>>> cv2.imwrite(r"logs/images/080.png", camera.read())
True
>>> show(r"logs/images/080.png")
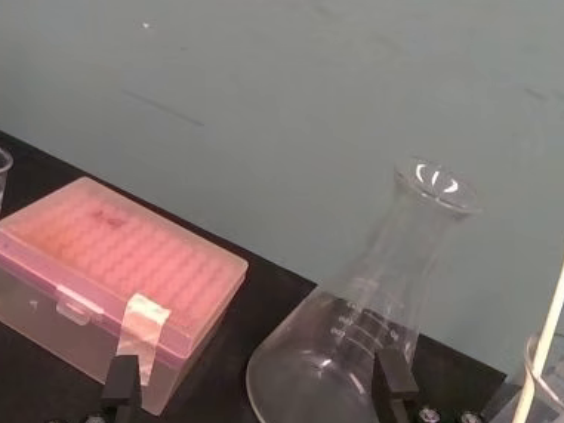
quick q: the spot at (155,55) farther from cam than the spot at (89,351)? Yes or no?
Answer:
yes
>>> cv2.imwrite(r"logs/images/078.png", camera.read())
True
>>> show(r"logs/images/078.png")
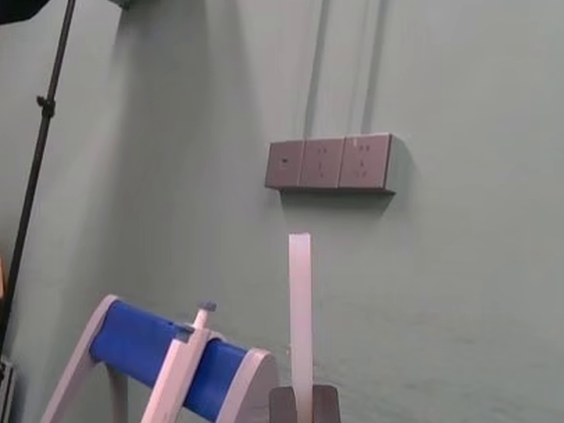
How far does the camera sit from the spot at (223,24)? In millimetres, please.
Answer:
about 1249 mm
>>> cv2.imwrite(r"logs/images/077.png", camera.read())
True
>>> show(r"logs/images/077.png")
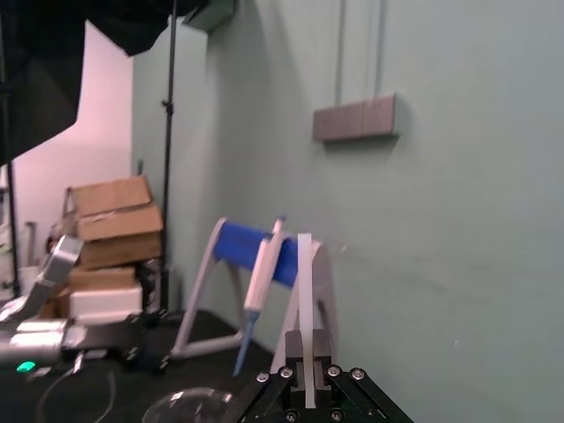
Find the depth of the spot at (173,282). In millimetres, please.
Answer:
about 1786 mm
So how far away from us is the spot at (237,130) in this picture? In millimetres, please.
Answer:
about 1346 mm
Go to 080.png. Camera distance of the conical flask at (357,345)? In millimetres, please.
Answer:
about 291 mm
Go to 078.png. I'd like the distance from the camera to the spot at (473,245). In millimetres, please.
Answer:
about 756 mm
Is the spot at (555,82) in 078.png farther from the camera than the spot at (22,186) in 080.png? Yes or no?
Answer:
yes
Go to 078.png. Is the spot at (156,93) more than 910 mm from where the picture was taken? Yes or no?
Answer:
yes
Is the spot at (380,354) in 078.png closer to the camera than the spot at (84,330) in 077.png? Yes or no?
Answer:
no
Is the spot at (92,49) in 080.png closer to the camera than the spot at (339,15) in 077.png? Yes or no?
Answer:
yes
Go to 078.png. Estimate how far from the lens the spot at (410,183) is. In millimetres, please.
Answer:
about 841 mm
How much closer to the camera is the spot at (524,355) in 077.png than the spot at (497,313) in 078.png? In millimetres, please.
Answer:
112 mm
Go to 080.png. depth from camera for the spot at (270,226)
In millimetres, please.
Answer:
about 734 mm
